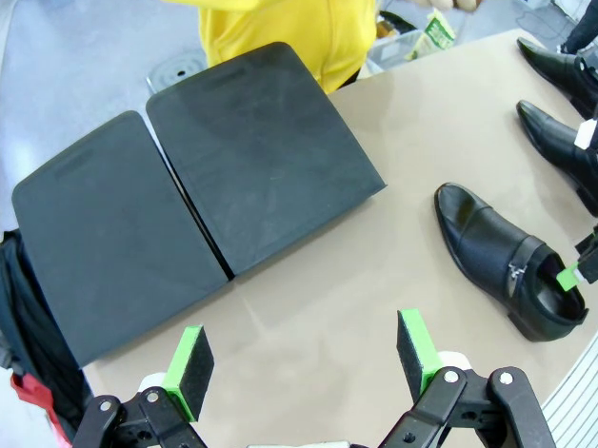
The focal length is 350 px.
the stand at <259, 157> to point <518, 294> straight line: 361mm.
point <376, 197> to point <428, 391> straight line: 413mm.
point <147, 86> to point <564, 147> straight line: 1906mm.
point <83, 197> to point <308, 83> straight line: 320mm.
